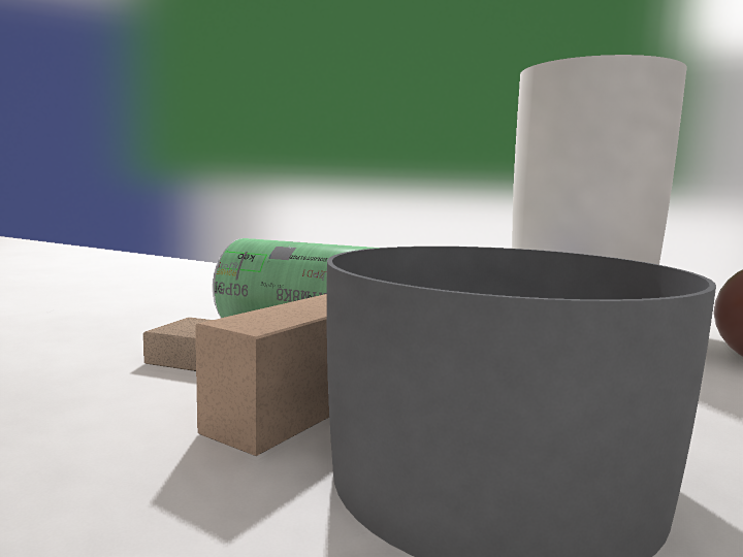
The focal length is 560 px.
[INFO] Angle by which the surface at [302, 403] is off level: 90 deg
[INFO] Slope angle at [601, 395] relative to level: 88 deg
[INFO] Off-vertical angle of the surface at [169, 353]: 0 deg
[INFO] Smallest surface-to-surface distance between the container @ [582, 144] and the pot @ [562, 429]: 0.159 m
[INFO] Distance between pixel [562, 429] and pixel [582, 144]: 0.293 m
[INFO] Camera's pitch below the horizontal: 9 deg
